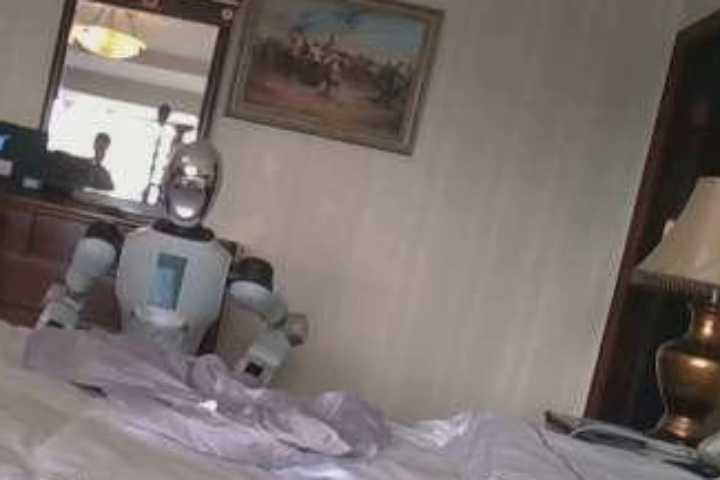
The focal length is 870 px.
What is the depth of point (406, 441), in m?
1.629
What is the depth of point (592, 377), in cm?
364.6
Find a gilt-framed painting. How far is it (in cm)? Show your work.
Pixel: (333, 63)
Edge pixels: (242, 44), (424, 83)
Size in the image = sqrt((424 - 242)^2 + (83 - 44)^2) = 186 px
True size: about 77.6 cm
Distance = focal length * true size / size in the image = 870 * 77.6 / 186 = 363.0 cm
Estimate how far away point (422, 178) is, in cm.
364.1
